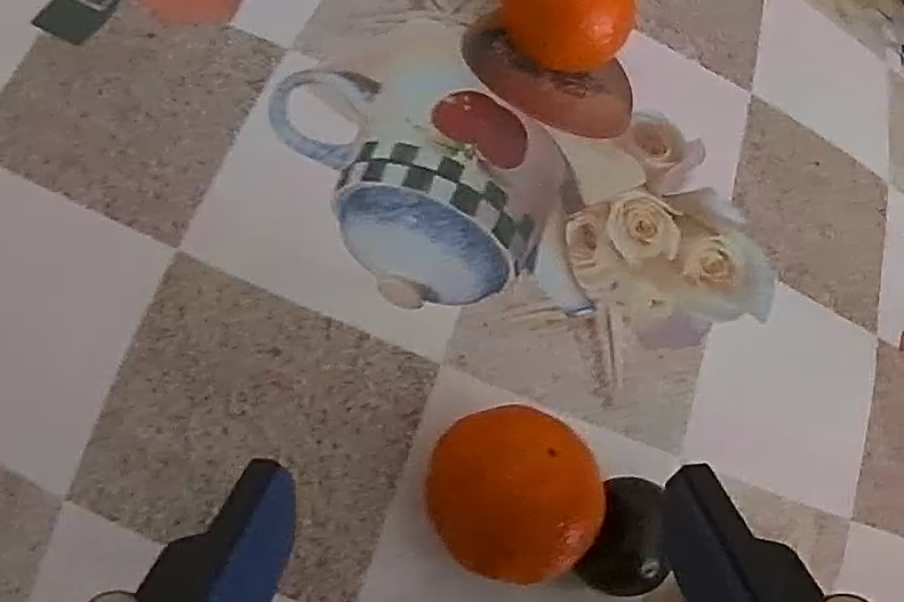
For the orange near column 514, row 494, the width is 3 centimeters.
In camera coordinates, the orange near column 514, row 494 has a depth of 13 centimeters.
